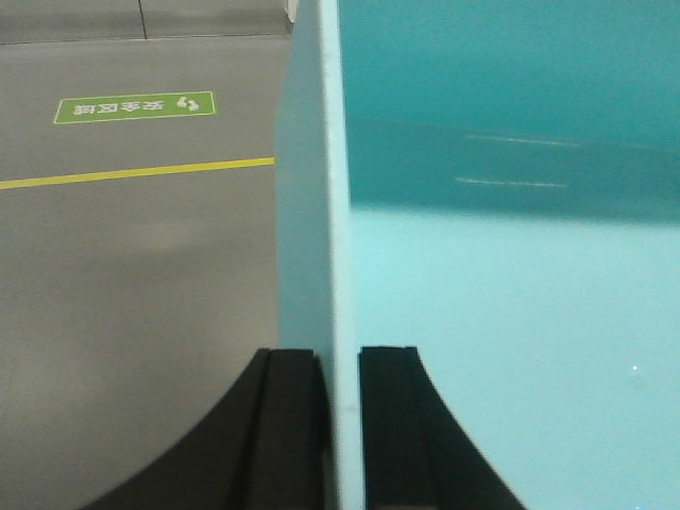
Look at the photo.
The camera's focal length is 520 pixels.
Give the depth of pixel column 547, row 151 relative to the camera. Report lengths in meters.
0.24 m
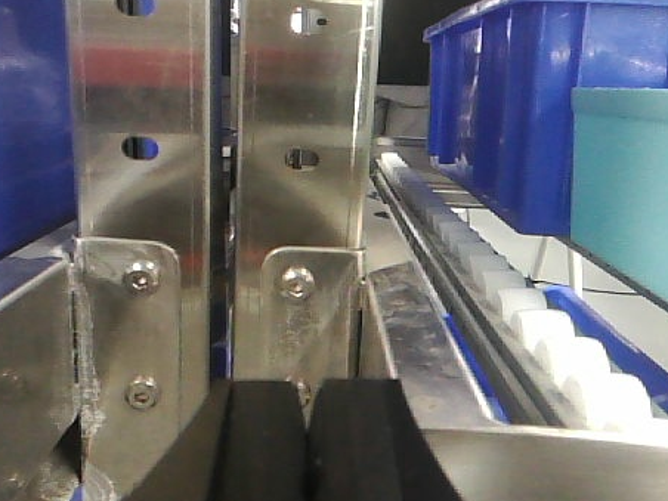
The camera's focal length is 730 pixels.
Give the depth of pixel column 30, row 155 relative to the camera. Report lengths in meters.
0.33 m
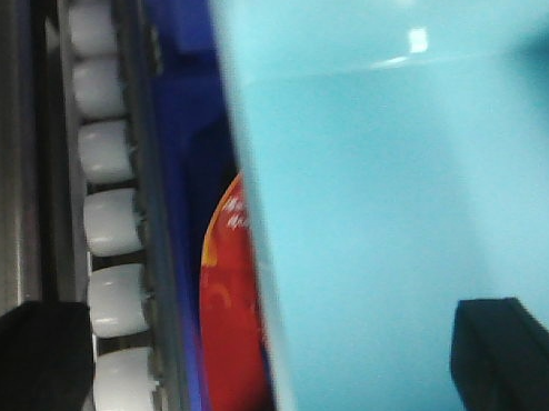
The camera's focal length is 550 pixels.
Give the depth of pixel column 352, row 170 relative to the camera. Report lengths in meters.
0.26 m
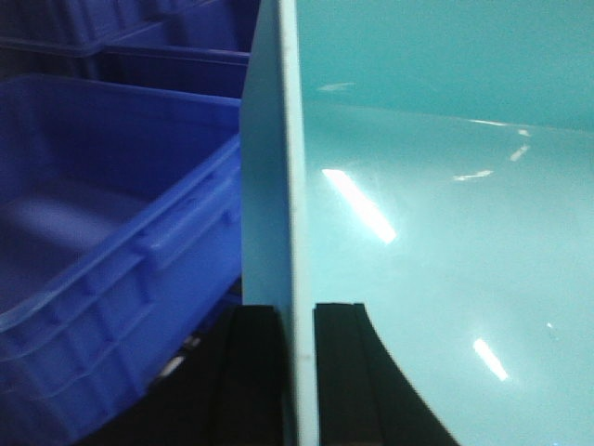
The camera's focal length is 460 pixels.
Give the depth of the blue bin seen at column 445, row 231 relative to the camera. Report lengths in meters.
0.21 m
